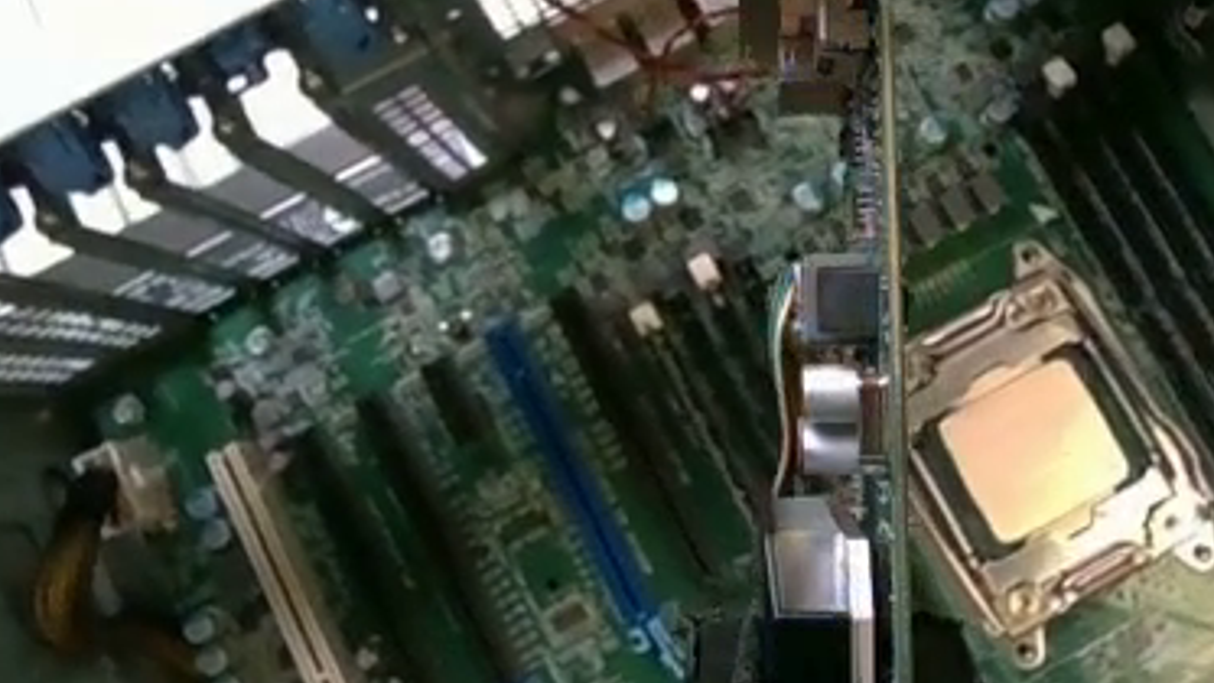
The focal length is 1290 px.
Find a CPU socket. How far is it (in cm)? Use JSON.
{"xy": [1056, 473], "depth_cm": 35.2}
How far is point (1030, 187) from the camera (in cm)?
37.4
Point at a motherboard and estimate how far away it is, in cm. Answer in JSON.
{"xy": [460, 469], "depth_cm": 36.3}
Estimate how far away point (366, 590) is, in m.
0.355
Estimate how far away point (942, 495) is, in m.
0.353
